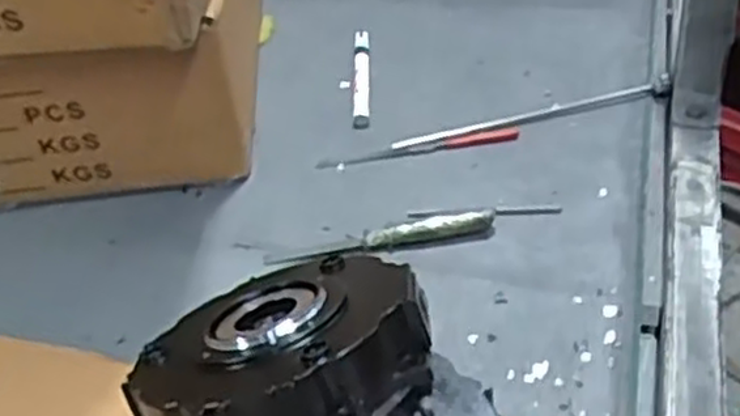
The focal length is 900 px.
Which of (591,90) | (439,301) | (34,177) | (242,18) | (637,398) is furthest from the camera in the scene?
(242,18)

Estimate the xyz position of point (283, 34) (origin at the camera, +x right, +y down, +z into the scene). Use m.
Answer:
(-0.093, -0.184, 0.951)

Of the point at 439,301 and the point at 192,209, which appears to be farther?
the point at 192,209

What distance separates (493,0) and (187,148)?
1.347ft

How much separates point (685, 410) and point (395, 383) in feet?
0.646

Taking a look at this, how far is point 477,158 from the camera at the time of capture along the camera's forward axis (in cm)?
76.9

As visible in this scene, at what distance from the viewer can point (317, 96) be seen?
85.3 cm

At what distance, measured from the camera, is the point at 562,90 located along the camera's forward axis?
828mm

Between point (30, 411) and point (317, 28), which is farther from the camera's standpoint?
point (317, 28)

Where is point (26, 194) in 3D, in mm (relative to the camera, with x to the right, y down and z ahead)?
(-288, -12, 758)

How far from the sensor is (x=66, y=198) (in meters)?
0.766

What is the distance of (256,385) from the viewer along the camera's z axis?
19.02 inches

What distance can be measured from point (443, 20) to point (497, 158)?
0.236m

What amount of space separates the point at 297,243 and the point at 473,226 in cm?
13.9

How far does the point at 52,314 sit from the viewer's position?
27.19 inches

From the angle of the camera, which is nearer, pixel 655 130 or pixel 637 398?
pixel 637 398

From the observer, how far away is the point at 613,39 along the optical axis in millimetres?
896

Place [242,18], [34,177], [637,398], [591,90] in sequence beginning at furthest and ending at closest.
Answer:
1. [242,18]
2. [591,90]
3. [34,177]
4. [637,398]

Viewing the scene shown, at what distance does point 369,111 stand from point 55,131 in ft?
0.884

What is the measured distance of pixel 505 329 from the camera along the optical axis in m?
0.629

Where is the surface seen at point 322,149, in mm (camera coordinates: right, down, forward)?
(-42, -52, 797)

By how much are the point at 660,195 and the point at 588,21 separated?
0.944 ft

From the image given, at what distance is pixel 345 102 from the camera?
839mm
